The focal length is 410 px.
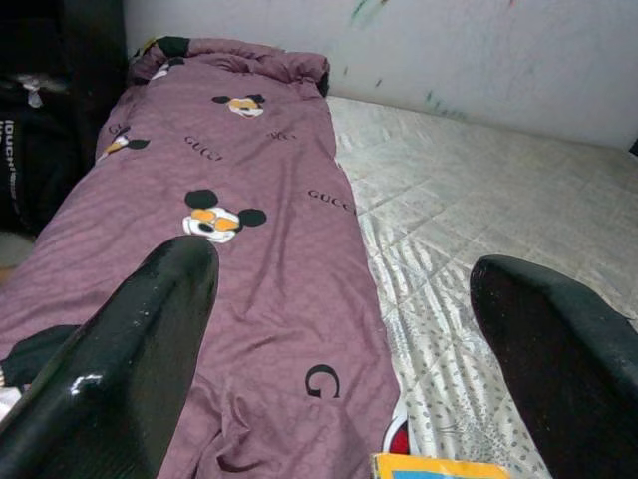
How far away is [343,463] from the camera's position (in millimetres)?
358

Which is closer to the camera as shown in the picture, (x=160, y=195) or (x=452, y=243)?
(x=160, y=195)

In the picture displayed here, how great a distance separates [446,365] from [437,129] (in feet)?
3.061

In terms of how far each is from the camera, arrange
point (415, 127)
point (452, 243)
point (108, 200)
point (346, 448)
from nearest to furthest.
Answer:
point (346, 448) < point (108, 200) < point (452, 243) < point (415, 127)

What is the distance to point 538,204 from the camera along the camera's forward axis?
1.022 meters

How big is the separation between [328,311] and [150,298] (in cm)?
48.1

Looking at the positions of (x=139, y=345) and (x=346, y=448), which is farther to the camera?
(x=346, y=448)

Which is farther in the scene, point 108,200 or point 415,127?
point 415,127

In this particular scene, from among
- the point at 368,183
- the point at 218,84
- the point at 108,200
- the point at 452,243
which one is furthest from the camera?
the point at 218,84

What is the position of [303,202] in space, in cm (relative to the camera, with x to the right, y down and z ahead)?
(-3.3, -6.7, 74.1)

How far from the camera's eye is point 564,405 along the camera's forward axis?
0.068 m

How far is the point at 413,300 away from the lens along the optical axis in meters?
0.641

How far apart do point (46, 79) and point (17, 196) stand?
0.296 m

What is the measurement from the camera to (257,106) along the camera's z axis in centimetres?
102.7

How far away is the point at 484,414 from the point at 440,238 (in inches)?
14.43

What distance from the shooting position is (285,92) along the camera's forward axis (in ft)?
3.730

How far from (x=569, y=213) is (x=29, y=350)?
1.120 metres

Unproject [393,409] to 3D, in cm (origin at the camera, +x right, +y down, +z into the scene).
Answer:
(8.0, 19.0, 45.2)

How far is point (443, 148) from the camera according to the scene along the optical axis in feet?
3.863

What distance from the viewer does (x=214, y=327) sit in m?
0.495

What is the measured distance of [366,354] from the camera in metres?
0.496

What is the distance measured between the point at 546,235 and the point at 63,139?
1.177 metres

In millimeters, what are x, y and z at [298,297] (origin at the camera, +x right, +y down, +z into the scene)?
(-31, 80, 552)
